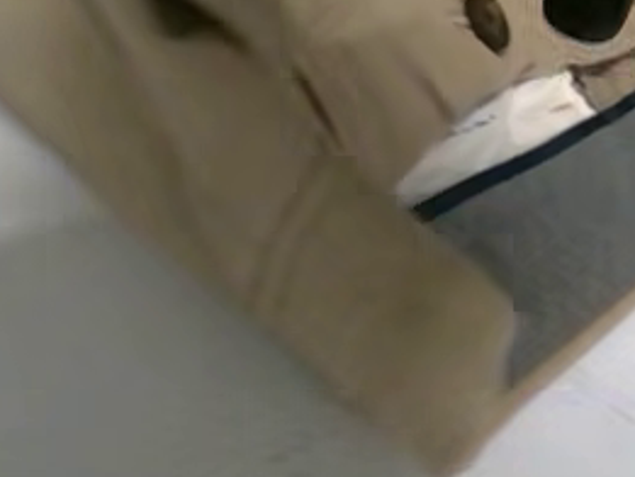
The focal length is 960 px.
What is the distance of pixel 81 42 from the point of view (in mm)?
184

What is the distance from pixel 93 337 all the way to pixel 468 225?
0.097 metres

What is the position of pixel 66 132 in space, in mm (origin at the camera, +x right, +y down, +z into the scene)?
(-46, -20, 177)

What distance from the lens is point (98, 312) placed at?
163 millimetres

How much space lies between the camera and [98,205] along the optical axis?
17.4 cm

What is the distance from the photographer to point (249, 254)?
0.178m

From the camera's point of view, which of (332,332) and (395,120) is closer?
(332,332)

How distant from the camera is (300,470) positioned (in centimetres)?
16.7

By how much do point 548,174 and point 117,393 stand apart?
0.453 feet

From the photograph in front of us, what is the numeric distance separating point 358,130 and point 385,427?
7.3cm

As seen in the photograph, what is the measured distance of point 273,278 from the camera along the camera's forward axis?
17.8 cm

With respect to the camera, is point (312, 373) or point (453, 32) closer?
point (312, 373)

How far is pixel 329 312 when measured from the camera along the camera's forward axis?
17.9 cm

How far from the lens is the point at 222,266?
0.582ft

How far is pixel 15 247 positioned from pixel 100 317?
0.060ft

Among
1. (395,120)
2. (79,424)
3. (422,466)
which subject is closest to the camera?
(79,424)

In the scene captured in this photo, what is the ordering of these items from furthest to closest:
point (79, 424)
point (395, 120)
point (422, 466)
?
1. point (395, 120)
2. point (422, 466)
3. point (79, 424)

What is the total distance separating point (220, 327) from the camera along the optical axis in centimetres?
17.4

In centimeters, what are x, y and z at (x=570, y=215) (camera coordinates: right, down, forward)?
(6.5, -0.6, 24.5)

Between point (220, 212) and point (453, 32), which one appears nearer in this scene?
point (220, 212)

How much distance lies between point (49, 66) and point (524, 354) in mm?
115

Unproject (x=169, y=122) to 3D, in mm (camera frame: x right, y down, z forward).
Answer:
(-28, -22, 181)
